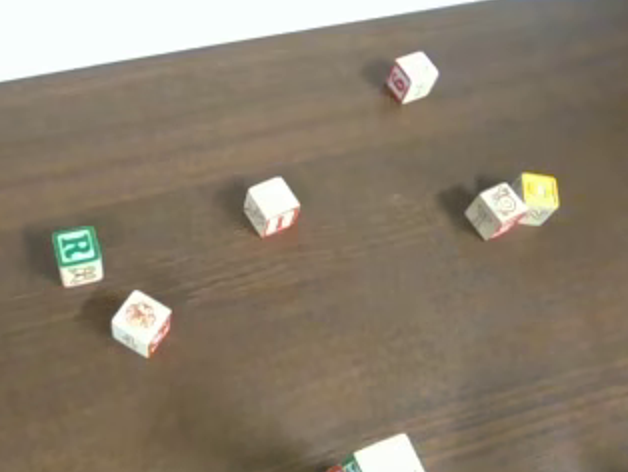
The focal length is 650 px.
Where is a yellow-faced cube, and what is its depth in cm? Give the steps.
Position in the image: (535, 187)
Edge pixels: (533, 175), (540, 225)
Size in the image = √((540 - 533)² + (225 - 175)²) = 50 px
Physical size ≈ 4.2 cm
Depth = focal length · physical size / size in the image = 650 · 4.2 / 50 = 54.6 cm
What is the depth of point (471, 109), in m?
0.61
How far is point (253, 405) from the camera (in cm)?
45.8
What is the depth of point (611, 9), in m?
0.71
